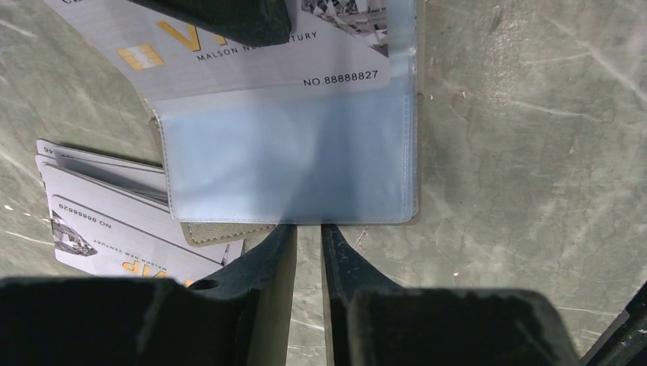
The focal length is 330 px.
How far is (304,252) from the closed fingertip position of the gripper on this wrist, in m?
0.024

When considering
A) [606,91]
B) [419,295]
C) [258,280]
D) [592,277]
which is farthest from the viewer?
[592,277]

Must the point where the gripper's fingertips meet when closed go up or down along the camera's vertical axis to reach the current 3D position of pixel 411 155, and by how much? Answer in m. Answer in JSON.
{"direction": "up", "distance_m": 0.028}

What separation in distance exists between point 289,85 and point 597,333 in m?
0.202

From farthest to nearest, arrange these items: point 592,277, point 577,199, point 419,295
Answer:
point 592,277
point 577,199
point 419,295

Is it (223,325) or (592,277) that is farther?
(592,277)

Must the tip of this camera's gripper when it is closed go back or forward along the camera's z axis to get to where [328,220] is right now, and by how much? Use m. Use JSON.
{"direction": "back", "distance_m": 0.021}

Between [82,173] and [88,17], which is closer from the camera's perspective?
[88,17]

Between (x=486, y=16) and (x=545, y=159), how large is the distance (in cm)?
5.7

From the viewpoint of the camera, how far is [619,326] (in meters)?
0.166

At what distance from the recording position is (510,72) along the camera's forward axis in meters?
0.104

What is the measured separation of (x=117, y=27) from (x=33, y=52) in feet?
0.192

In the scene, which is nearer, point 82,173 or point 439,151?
point 439,151

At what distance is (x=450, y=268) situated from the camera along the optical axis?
159mm

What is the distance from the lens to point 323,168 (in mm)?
120

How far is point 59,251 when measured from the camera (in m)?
0.175

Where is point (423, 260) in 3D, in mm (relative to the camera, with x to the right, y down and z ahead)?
(48, 36, 158)

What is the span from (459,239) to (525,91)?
0.069 m

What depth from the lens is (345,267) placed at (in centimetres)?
8.8

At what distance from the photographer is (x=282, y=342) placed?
0.097m

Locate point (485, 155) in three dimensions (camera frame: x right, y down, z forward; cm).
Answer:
(6.1, -1.1, 12.2)

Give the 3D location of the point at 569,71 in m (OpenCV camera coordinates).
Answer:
(0.077, -0.035, 0.101)

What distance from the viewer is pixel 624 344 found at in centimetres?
17.3

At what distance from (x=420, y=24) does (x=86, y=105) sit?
5.22 inches

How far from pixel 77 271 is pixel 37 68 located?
136 mm

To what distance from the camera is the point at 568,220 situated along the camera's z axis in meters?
0.133

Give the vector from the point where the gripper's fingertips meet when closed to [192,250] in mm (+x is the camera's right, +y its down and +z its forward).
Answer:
(-57, 14, 10)
